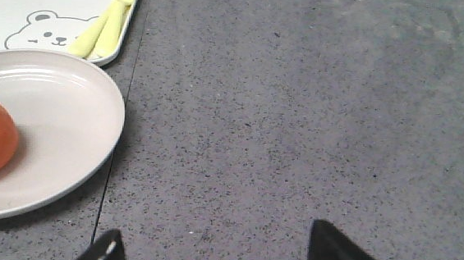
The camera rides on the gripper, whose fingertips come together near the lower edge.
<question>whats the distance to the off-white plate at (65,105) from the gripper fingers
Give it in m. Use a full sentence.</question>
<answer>The straight-line distance between the gripper tips and the off-white plate at (65,105) is 0.322 m.</answer>
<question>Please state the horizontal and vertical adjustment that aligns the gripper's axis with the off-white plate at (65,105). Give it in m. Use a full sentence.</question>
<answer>The alignment correction needed for the off-white plate at (65,105) in the gripper's own frame is 0.149 m to the left and 0.032 m down.</answer>
